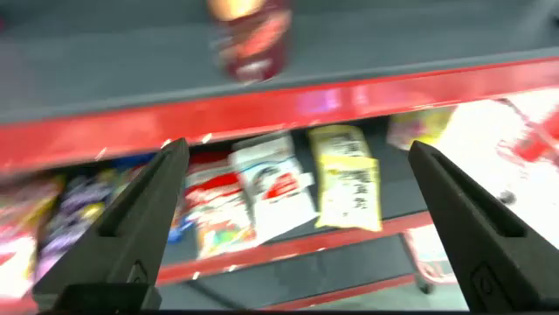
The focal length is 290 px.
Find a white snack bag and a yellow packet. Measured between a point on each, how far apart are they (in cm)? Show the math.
White snack bag: at (265, 163), depth ≈ 66.2 cm
Yellow packet: at (348, 173), depth ≈ 68.1 cm
Difference across the image ≈ 19.8 cm
Depth difference = 68.1 − 66.2 = 1.9 cm
Straight-line distance = √(difference across the image² + depth difference²) = √(19.8² + 1.9²) = 19.9 cm
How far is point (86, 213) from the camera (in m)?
0.621
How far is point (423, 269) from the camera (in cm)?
94.6
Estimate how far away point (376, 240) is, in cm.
101.3
